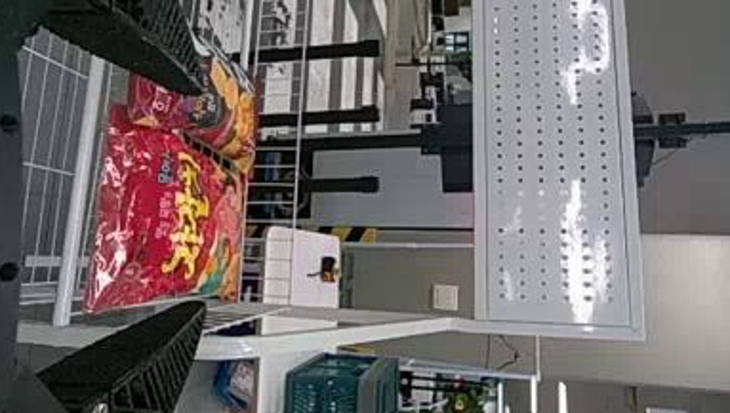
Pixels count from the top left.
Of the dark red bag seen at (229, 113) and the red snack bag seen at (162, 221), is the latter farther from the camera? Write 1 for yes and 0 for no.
0

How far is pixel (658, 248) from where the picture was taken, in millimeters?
approximately 1806 millimeters

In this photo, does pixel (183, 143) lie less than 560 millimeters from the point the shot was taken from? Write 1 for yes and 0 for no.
1

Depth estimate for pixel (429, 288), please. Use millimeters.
approximately 2077 millimeters

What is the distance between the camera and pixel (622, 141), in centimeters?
approximately 50.2 centimeters

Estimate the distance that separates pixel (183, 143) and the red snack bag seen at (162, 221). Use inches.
approximately 3.8 inches

